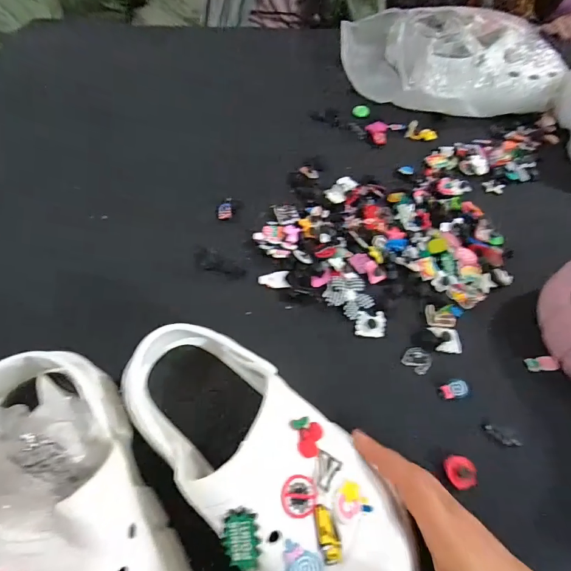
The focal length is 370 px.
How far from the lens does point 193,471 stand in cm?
24.1

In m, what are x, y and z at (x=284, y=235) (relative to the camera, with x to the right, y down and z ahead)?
(-0.001, -0.062, 0.459)

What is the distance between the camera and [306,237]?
45.9 centimetres

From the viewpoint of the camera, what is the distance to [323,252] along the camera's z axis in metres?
0.441

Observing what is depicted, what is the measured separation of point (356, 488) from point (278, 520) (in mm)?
56

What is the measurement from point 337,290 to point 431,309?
0.105 metres

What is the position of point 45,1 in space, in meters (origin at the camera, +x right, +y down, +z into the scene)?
(-1.021, -1.208, 1.591)

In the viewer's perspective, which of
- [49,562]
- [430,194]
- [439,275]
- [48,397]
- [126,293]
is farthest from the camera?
[126,293]

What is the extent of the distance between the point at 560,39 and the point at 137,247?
107.9cm

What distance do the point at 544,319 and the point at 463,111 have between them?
1.220 feet

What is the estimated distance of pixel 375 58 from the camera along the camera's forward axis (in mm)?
714

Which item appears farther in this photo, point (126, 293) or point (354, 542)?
point (126, 293)

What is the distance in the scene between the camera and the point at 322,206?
487 mm

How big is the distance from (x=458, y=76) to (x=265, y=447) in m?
0.618

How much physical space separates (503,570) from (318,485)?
0.397ft

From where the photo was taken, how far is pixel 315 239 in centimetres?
45.8

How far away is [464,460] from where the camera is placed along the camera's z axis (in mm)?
320

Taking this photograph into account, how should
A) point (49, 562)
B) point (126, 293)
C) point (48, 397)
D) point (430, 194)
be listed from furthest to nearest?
point (126, 293) > point (430, 194) > point (48, 397) > point (49, 562)

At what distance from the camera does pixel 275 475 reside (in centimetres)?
23.1

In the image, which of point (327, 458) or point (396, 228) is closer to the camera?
point (327, 458)

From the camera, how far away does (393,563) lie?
22.7cm

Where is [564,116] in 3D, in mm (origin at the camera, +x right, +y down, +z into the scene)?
(462, -280, 611)
